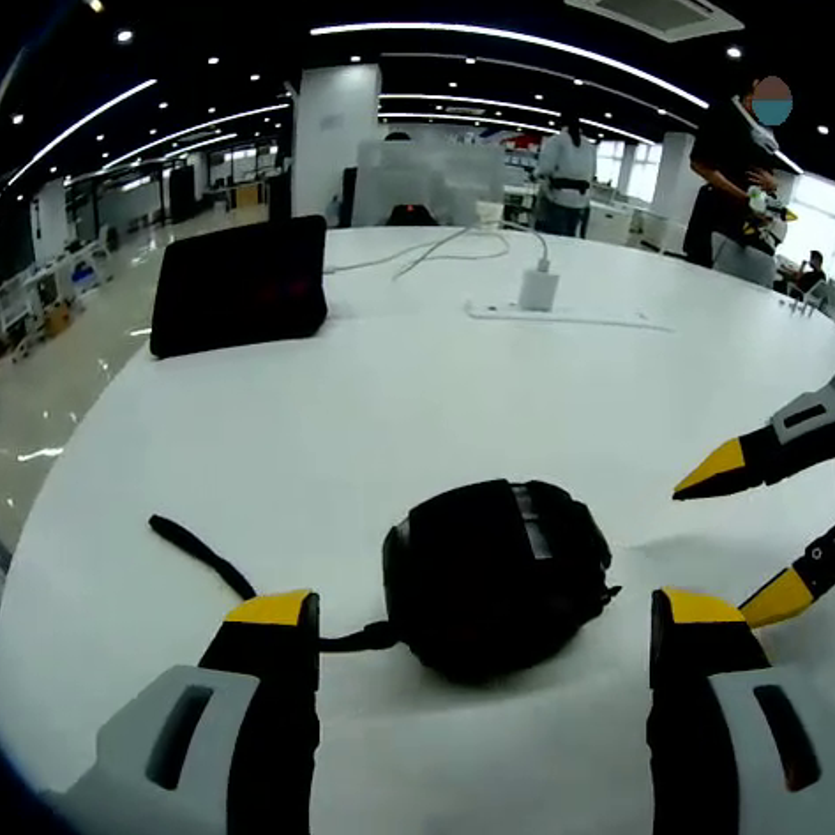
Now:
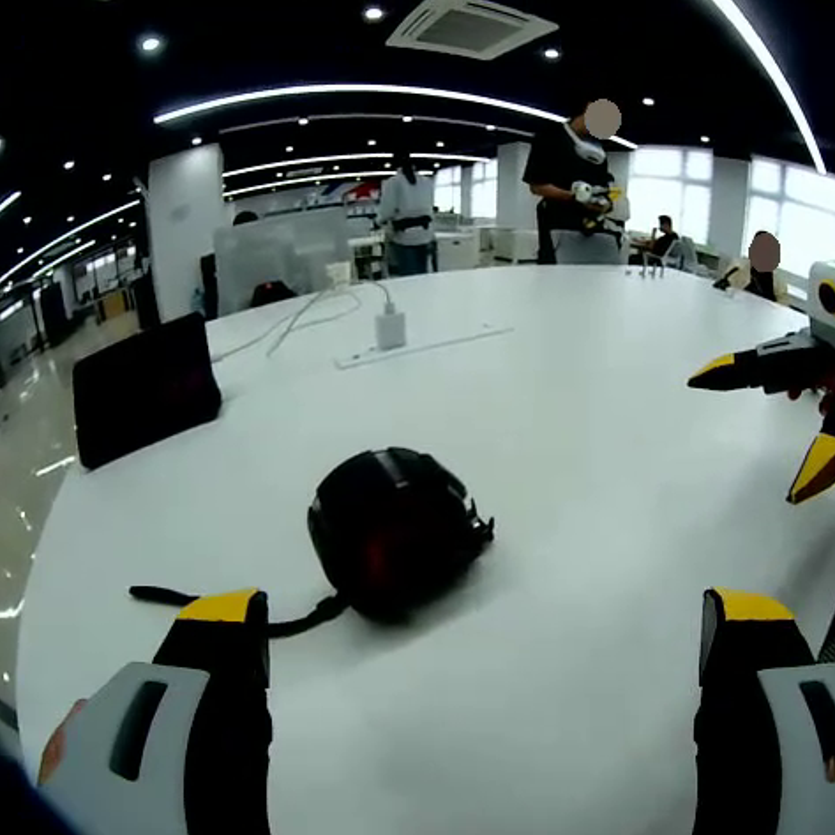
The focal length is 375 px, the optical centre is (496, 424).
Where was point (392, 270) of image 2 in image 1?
[539, 226]
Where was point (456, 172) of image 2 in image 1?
[619, 147]
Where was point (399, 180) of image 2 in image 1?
[563, 140]
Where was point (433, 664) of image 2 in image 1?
[486, 734]
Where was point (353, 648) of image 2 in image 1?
[397, 686]
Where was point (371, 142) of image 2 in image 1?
[538, 96]
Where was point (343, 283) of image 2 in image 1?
[492, 224]
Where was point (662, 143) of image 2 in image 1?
[828, 177]
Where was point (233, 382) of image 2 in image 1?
[345, 300]
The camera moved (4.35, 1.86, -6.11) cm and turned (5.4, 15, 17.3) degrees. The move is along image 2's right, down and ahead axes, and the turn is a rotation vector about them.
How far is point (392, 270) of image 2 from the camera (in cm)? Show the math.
In image 1: (539, 226)
Lens distortion: too large to triangulate
Depth ≈ 284.5 cm
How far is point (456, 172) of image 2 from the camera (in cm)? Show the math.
In image 1: (619, 147)
Lens distortion: too large to triangulate
Depth ≈ 571.2 cm
